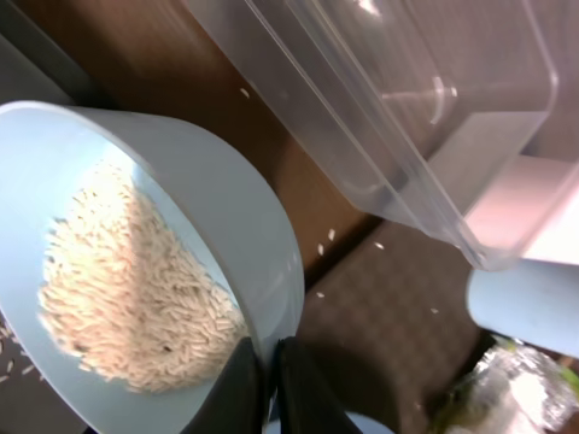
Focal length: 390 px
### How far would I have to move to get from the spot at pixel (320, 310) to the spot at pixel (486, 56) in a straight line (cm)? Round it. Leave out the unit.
18

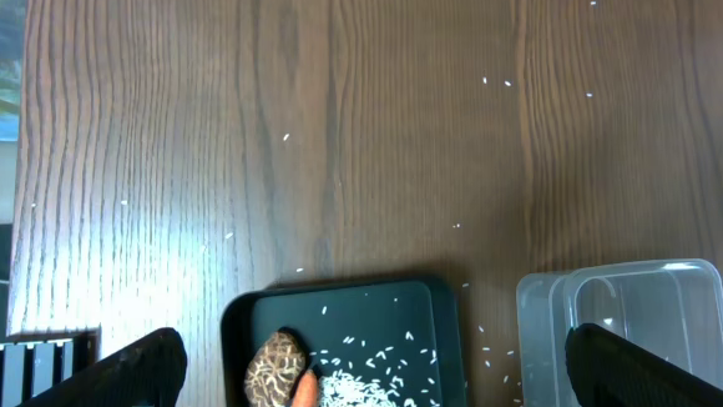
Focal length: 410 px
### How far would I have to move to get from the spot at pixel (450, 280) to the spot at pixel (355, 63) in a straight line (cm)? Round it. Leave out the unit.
23

